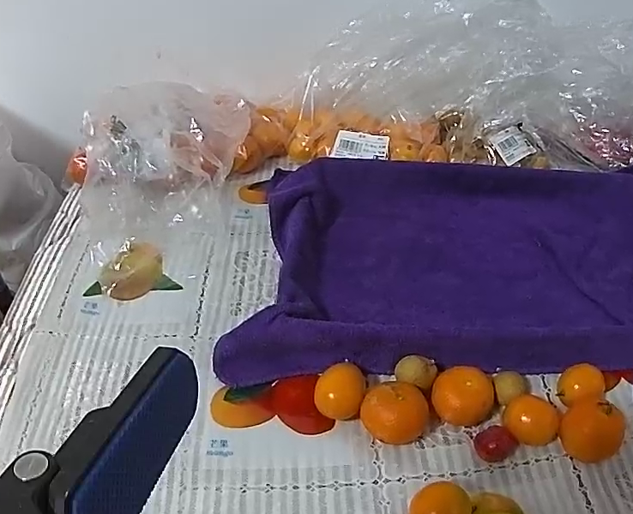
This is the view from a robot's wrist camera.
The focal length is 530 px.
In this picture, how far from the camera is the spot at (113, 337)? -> about 15.3 inches
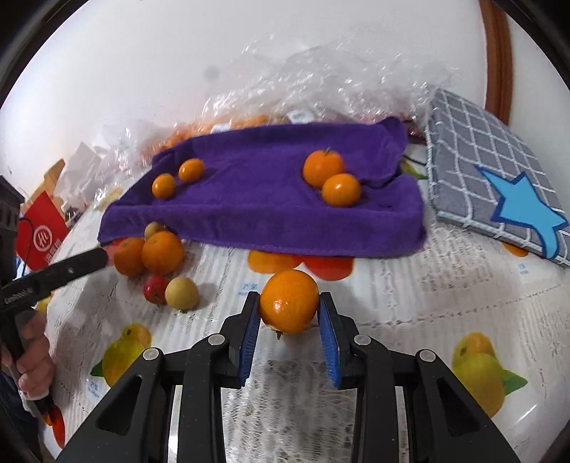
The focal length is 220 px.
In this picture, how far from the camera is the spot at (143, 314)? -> about 5.7 inches
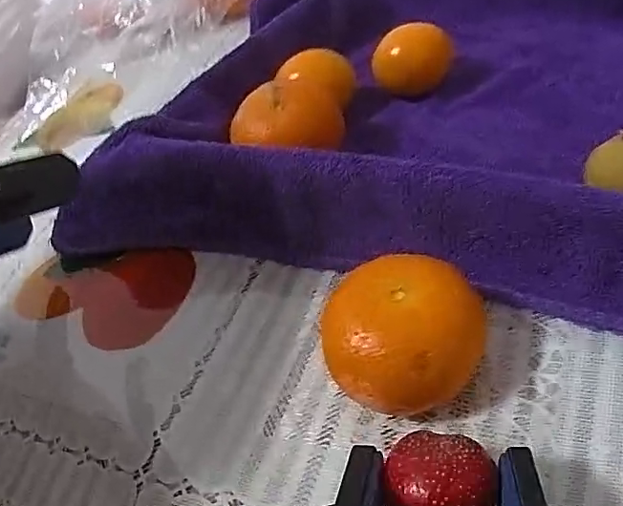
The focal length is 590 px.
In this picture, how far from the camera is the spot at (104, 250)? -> about 8.9 inches
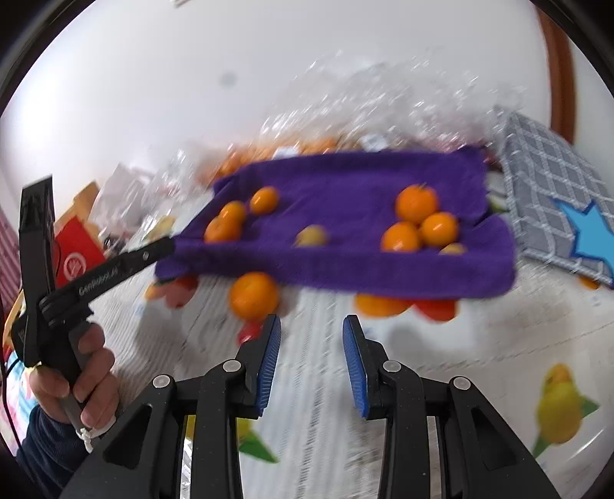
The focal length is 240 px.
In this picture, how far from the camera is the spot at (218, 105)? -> about 16.9 inches
